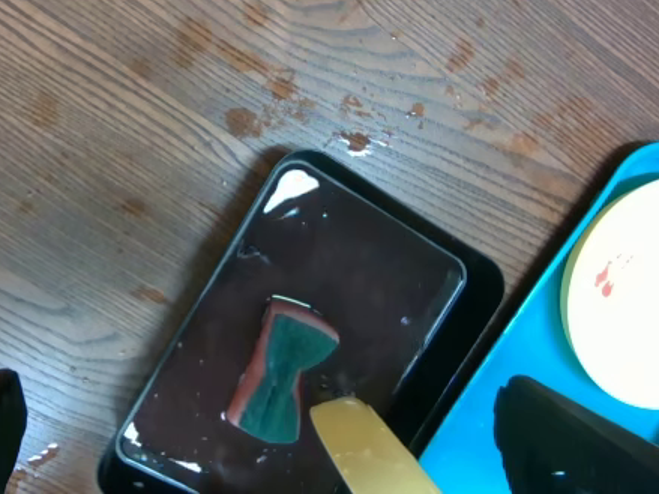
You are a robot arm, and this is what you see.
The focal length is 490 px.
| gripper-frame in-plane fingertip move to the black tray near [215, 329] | Left 3.3 cm and down 15.0 cm |
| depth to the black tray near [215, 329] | 35.2 cm |
